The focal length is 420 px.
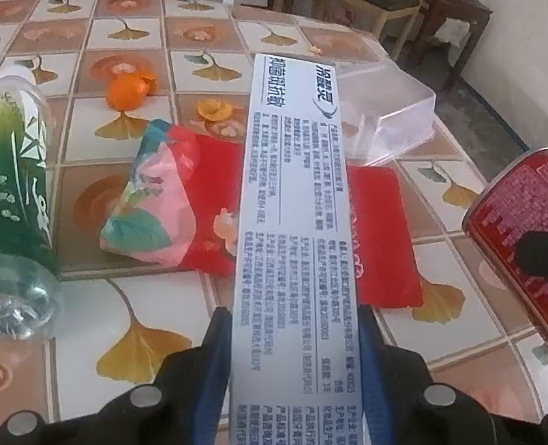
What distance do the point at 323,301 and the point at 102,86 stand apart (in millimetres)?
346

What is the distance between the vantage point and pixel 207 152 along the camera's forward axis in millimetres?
321

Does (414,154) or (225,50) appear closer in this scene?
(414,154)

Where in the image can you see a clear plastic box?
(380, 116)

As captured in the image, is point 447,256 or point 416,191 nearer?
point 447,256

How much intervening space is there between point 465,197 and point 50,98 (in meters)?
0.400

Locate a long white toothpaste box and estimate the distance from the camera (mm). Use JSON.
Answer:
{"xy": [292, 314], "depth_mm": 107}

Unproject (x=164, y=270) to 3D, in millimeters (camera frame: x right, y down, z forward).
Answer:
(-66, 29, 247)

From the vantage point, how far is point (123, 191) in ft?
0.851

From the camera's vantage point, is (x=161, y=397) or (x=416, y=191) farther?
(x=416, y=191)

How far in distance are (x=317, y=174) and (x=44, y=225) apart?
0.482 feet

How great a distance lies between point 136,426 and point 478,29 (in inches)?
71.01

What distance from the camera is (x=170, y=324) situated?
0.223 metres

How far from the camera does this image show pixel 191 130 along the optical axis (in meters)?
0.345

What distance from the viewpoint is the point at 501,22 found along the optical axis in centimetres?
156.9

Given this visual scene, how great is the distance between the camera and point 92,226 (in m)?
0.255

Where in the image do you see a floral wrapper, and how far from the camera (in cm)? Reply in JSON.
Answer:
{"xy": [149, 198], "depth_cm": 26.1}

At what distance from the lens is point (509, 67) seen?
155.9 centimetres

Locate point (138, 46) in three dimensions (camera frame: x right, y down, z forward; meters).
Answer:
(-0.156, -0.199, 0.430)

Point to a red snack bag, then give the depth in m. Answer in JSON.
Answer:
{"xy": [380, 246], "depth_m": 0.291}

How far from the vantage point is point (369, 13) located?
3.554 ft

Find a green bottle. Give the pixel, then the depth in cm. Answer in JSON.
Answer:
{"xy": [3, 205], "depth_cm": 17.1}
